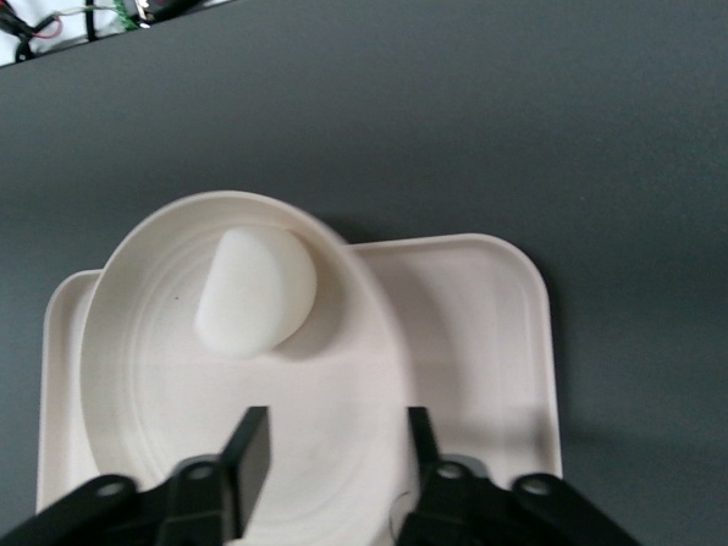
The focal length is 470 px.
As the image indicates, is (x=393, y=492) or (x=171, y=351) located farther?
(x=171, y=351)

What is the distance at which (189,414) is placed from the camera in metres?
0.270

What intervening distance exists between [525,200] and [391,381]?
0.110 m

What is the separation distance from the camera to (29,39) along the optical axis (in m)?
0.381

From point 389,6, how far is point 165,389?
25.3cm

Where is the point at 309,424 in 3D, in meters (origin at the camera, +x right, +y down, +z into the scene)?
(-0.029, 0.079, 0.247)

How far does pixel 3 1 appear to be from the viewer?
0.388 m

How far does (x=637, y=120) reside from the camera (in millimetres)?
216

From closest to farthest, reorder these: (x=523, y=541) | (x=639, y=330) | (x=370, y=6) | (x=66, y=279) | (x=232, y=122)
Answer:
(x=523, y=541) < (x=639, y=330) < (x=370, y=6) < (x=232, y=122) < (x=66, y=279)

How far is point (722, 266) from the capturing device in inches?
7.90

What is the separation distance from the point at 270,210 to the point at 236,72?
0.105 meters

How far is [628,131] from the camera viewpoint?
217 millimetres

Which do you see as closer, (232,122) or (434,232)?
(434,232)

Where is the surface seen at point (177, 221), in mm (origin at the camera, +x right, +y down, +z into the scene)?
(-103, -28, 259)

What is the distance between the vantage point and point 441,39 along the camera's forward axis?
0.249 m

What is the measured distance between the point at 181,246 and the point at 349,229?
9.6 cm

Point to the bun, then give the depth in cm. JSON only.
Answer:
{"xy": [253, 292], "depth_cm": 21.1}

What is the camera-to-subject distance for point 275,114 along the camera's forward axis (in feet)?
0.901
